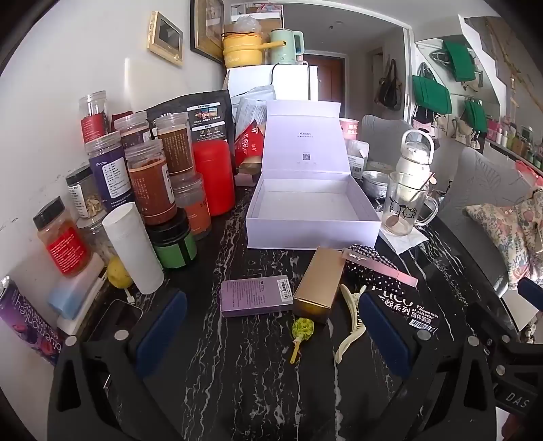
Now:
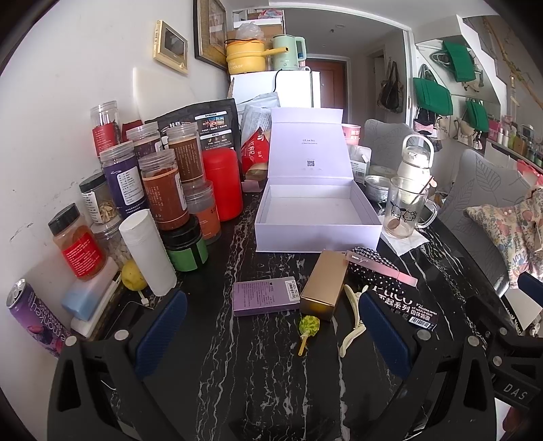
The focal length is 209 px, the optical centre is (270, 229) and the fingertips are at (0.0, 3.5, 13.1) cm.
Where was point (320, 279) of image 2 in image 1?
[315, 278]
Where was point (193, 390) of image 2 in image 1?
[178, 395]
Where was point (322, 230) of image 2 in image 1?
[318, 226]
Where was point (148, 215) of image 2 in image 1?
[132, 208]
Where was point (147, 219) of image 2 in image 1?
[131, 213]
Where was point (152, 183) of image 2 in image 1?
[138, 175]
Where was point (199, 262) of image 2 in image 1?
[187, 259]
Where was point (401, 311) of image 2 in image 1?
[401, 314]
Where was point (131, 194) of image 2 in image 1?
[116, 187]
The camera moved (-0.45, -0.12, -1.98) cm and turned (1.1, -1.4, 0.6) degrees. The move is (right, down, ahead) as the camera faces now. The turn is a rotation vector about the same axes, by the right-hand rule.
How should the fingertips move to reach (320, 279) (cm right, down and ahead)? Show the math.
Same point in image 1: (315, 278)
Lens distortion: small
With the camera's turn undone = (315, 278) rotated by (-1.1, 1.4, -0.6) degrees = (321, 282)
Disparity in y = 282 − 279 = 3 px, too small to triangulate
Estimated depth ≈ 25.9 cm
Right of the camera ≈ 6.5 cm
Down from the camera ≈ 6.4 cm
From the fingertips = (right, down, depth) − fingertips = (6.5, 6.4, 25.9) − (0.0, 3.5, 13.1) = (6.5, 2.9, 12.8) cm
Between the fingers? no
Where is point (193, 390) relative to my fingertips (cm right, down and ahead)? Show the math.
Same point in image 1: (178, 395)
Lens distortion: too large to triangulate
Estimated depth ≈ 17.0 cm
Right of the camera ≈ -8.6 cm
Down from the camera ≈ 18.0 cm
From the fingertips = (right, down, depth) − fingertips = (-8.6, 18.0, 17.0) − (0.0, 3.5, 13.1) = (-8.6, 14.5, 3.9) cm
Between the fingers? no
